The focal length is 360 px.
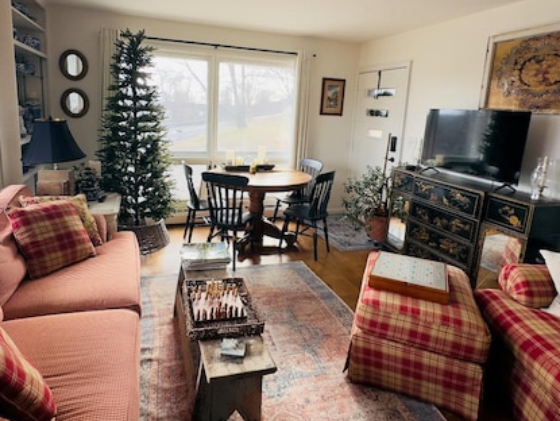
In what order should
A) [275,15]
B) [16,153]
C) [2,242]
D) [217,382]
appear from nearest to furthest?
[217,382] → [2,242] → [16,153] → [275,15]

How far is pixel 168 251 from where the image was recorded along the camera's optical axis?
3515 millimetres

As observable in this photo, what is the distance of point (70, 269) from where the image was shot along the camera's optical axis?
6.85ft

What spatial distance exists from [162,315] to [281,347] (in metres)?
0.83

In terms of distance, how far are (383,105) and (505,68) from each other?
152 cm

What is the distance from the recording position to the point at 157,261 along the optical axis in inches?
130

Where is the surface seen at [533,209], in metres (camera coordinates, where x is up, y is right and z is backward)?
(0.02, 1.68, -2.50)

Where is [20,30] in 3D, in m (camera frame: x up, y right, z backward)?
(1.73, -2.48, -3.15)

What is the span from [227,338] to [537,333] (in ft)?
4.76

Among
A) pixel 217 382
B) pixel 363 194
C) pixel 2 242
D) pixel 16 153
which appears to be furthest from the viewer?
pixel 363 194

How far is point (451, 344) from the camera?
1833 mm

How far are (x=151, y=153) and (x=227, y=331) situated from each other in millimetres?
2417

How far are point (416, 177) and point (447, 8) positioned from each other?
58.5 inches

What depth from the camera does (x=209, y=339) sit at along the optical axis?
5.17 feet

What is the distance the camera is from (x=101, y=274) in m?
2.03

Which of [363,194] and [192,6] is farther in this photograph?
[363,194]

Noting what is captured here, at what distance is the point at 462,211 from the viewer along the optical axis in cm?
300

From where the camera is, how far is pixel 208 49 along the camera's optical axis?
3941mm

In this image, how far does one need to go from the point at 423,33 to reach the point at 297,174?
1977 millimetres

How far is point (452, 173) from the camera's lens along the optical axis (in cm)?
339

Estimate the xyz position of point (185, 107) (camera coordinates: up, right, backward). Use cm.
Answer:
(122, -111, -406)

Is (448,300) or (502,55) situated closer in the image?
(448,300)
